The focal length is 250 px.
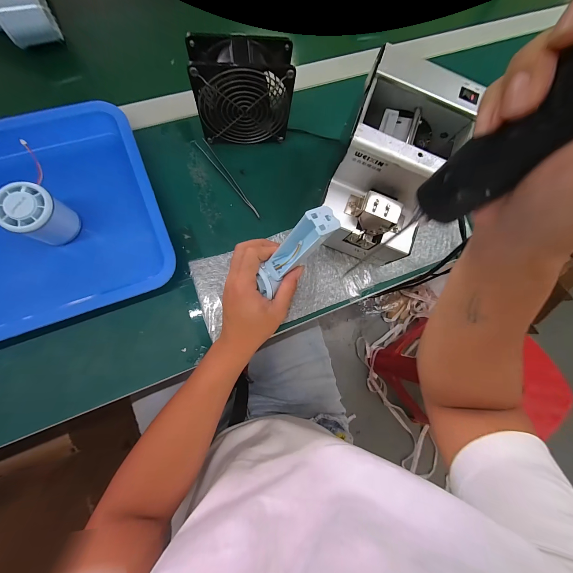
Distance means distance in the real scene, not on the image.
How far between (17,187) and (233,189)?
0.24 meters

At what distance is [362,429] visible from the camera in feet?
3.48

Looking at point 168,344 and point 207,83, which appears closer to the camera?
point 207,83

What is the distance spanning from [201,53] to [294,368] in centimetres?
49.1

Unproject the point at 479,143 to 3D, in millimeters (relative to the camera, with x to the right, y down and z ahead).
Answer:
(104, -77, 137)

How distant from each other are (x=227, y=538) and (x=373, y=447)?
39.87 inches

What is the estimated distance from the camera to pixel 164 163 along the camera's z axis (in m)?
0.35

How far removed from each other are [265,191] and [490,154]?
292 mm

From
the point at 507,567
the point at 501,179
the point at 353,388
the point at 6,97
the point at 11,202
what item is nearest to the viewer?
the point at 501,179

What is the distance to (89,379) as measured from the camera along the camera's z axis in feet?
1.07

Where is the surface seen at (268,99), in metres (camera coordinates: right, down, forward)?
(-0.022, -0.233, 0.317)

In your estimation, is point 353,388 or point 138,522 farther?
point 353,388

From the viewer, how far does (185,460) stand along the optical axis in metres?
0.29

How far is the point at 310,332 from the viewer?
21.19 inches

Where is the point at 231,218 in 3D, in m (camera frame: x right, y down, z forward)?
(-0.081, -0.099, 0.372)

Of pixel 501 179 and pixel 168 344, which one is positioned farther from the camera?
pixel 168 344

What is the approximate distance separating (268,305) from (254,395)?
0.27 m

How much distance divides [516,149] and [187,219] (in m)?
0.34

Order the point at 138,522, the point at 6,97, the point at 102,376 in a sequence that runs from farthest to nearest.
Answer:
the point at 6,97
the point at 102,376
the point at 138,522

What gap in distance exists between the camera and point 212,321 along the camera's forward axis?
0.35m

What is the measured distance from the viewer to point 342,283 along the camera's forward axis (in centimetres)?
37.4

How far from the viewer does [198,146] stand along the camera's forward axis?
0.38m

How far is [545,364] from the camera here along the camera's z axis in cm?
69.1
